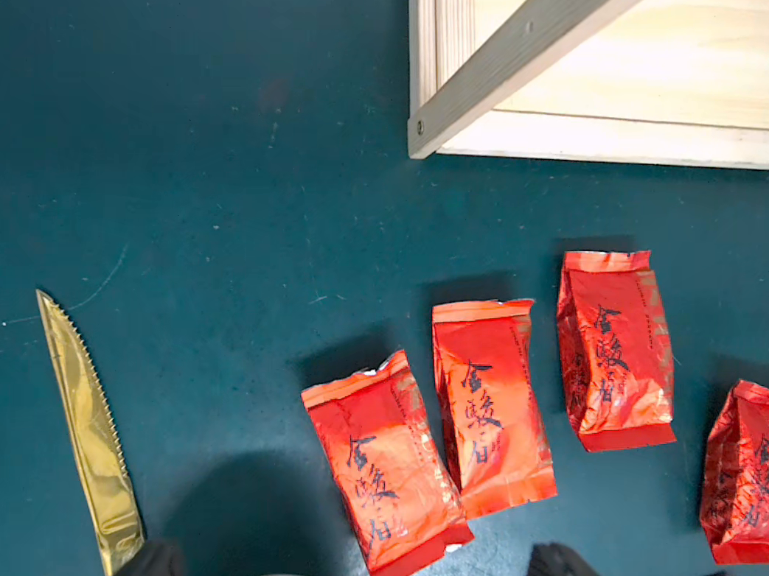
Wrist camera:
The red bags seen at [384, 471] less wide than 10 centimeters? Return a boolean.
true
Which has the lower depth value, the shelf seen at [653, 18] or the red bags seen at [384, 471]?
the red bags
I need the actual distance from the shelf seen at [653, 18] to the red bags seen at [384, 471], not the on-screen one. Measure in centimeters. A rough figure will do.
27 centimeters
